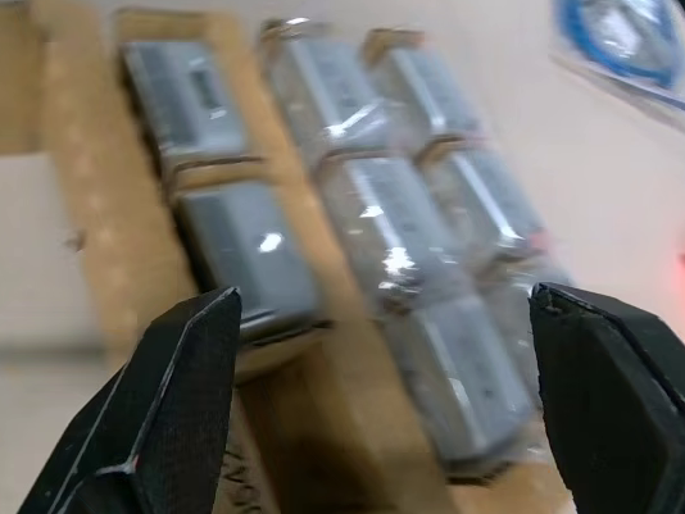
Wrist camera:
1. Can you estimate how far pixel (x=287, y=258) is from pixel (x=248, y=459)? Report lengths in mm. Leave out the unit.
50
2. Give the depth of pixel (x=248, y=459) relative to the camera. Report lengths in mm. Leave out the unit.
108
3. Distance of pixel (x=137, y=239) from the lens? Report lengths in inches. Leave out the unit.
4.7
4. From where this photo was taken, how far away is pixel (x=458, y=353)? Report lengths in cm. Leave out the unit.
14.1
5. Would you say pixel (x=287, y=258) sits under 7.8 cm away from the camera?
nope
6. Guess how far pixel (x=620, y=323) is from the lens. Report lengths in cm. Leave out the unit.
7.4
